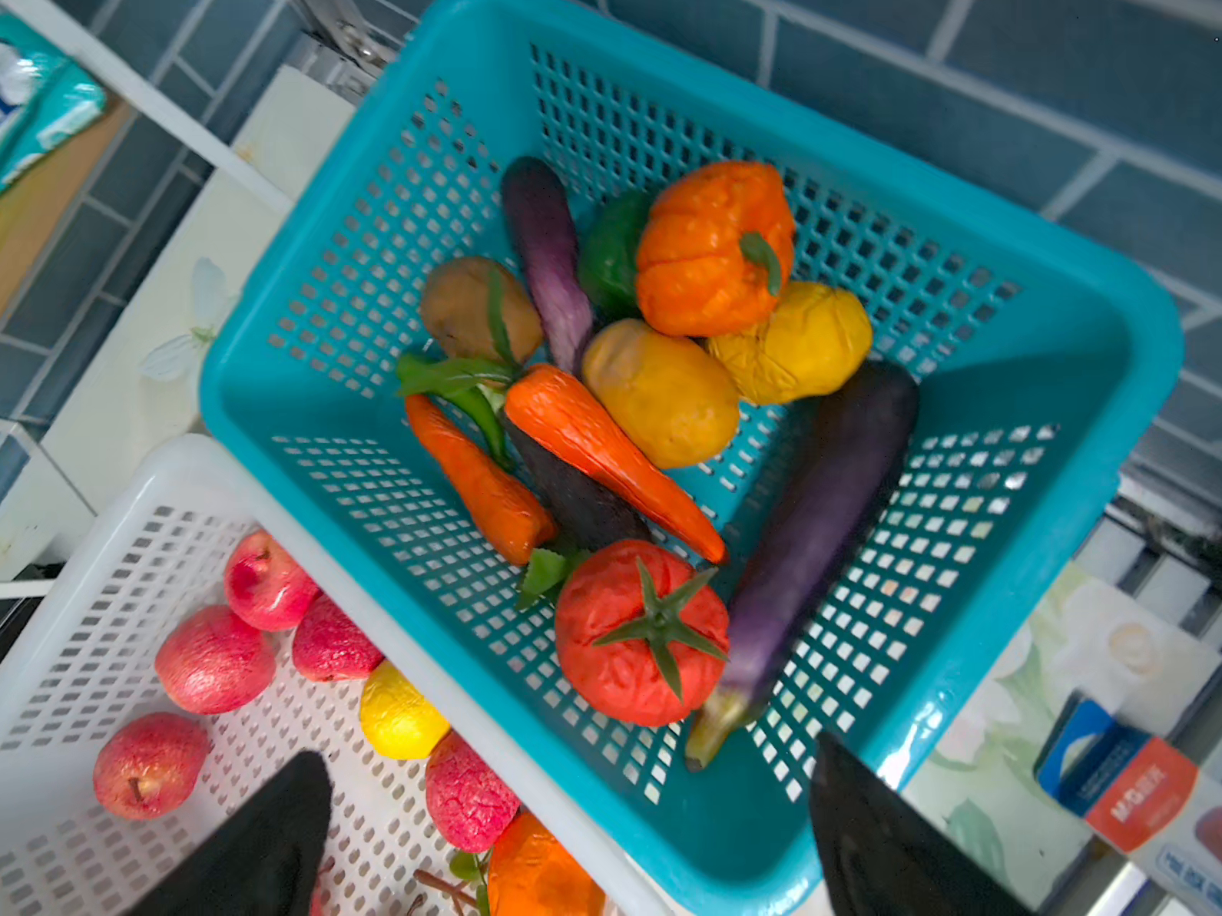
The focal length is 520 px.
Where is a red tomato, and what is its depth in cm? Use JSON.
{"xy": [617, 677], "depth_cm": 20.6}
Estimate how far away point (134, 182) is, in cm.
43.0
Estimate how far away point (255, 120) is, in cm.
43.8
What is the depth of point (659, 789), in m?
0.215
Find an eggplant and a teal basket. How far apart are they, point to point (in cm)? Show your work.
Eggplant: pixel (842, 482), depth ≈ 24.7 cm
Teal basket: pixel (1032, 329), depth ≈ 20.7 cm
Difference in the image plane ≈ 7.9 cm
Depth difference = 24.7 - 20.7 = 4.0 cm
Straight-line distance = √(difference in the image plane² + depth difference²) = √(7.9² + 4.0²) = 8.9 cm
